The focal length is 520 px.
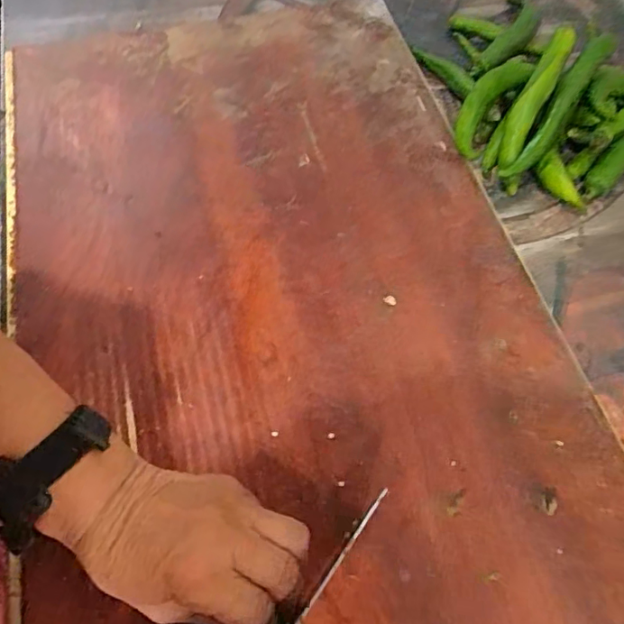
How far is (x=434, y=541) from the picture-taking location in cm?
33.5

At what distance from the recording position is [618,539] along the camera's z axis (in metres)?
0.338

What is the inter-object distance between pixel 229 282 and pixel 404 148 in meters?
0.227

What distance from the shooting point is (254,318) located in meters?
0.407

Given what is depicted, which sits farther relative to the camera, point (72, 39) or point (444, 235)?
point (72, 39)

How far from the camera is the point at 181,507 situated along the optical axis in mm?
274

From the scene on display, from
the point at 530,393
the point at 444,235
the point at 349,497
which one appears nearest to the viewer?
the point at 349,497

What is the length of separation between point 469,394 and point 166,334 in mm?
230

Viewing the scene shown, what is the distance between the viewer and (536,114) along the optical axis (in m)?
0.482

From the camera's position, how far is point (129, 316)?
0.404 meters

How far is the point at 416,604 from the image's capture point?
1.043ft

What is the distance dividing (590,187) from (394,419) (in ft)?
0.987

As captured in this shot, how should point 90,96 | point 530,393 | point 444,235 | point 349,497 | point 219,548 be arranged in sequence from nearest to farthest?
1. point 219,548
2. point 349,497
3. point 530,393
4. point 444,235
5. point 90,96

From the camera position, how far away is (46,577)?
0.309 metres

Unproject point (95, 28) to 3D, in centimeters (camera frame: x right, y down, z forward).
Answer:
(-23.7, -31.0, 57.3)

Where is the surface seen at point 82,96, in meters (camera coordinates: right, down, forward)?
(-0.228, -0.214, 0.521)

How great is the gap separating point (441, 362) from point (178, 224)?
0.805 feet

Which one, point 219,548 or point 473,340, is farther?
point 473,340

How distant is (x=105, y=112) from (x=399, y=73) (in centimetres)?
30.2

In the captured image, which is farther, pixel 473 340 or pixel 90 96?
pixel 90 96

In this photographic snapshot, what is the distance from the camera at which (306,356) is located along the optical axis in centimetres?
39.5

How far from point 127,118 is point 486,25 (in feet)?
1.373

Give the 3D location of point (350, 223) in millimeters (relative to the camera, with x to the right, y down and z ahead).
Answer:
(33, -78, 458)
